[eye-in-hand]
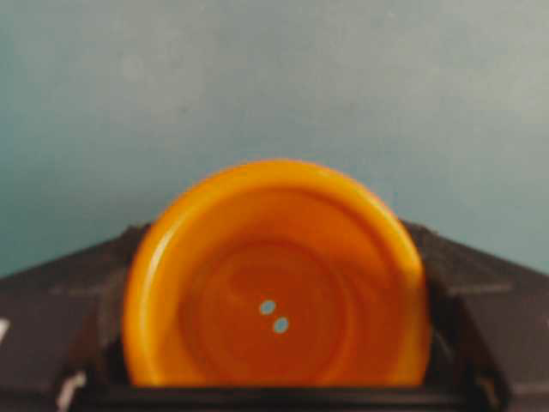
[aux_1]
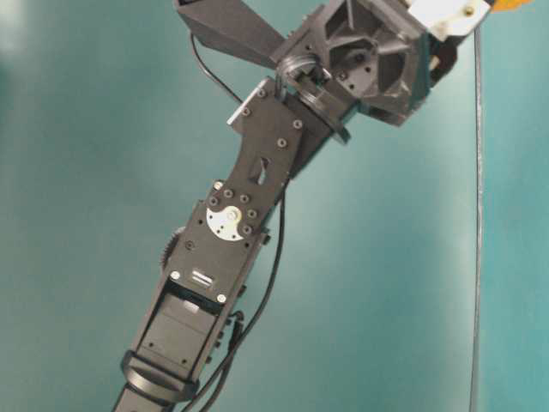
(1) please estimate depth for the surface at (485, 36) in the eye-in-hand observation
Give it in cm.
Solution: approximately 28.2 cm
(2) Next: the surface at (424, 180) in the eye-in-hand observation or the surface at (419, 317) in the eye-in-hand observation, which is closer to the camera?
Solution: the surface at (419, 317) in the eye-in-hand observation
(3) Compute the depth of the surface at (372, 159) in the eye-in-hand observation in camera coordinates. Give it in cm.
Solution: approximately 26.1 cm
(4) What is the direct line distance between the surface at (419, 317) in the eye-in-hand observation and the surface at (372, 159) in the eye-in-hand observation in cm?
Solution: approximately 16.0 cm
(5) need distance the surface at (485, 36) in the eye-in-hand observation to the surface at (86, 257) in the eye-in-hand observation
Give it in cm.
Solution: approximately 25.0 cm
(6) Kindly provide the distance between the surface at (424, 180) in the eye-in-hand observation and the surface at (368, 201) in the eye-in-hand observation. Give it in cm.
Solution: approximately 15.5 cm
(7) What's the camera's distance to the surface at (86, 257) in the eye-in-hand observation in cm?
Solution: approximately 10.6 cm
